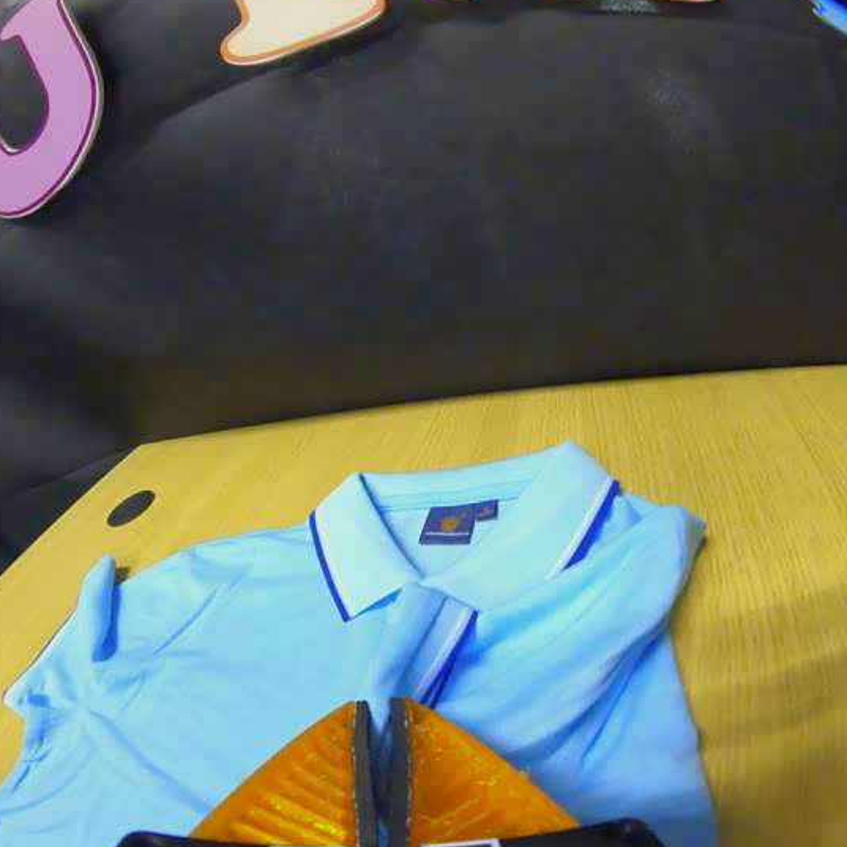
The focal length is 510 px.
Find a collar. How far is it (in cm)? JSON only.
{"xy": [551, 488], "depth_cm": 25.3}
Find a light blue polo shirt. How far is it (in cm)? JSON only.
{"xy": [488, 614], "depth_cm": 19.3}
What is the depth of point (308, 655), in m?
0.22
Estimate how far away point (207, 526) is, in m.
0.35
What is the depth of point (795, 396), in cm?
25.5
